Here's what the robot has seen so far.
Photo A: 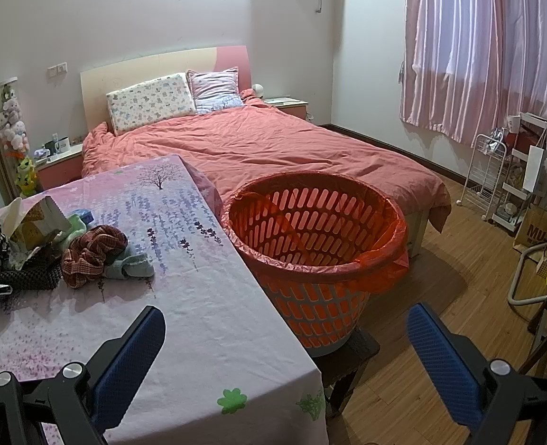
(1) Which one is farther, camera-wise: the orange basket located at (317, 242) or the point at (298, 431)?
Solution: the orange basket located at (317, 242)
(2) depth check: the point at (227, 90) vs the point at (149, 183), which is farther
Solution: the point at (227, 90)
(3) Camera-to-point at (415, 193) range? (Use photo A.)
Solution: 106 centimeters
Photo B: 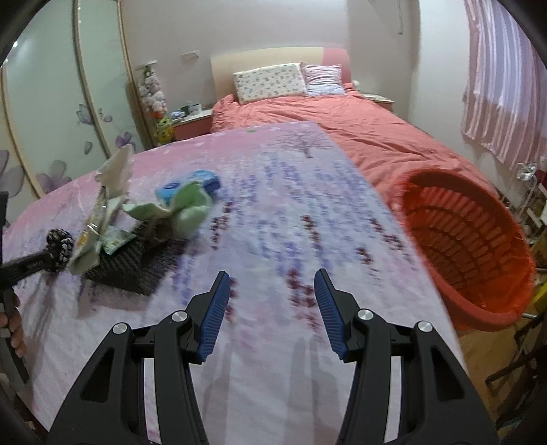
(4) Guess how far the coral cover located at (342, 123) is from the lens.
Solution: 117 centimeters
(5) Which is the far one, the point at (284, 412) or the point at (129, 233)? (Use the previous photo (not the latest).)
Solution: the point at (129, 233)
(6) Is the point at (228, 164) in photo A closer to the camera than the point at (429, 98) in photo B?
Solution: yep
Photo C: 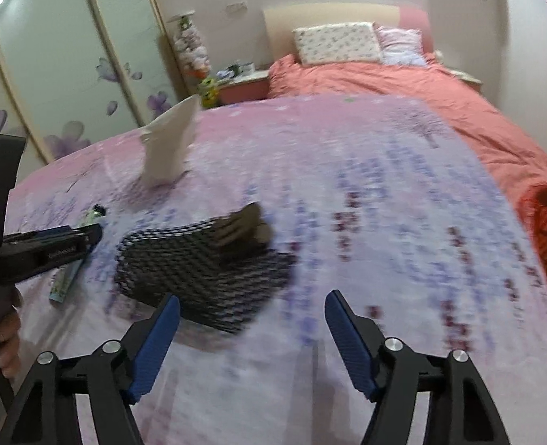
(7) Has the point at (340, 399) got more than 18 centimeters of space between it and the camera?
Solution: nope
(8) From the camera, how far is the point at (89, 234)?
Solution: 18 centimeters
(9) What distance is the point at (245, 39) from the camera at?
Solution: 170 centimeters
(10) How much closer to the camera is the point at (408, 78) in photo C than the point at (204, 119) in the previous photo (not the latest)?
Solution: 42 centimeters
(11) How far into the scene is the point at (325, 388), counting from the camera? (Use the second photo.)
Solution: 10 centimeters
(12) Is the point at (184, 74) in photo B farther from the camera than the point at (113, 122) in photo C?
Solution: yep
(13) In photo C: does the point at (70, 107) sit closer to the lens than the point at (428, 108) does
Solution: nope
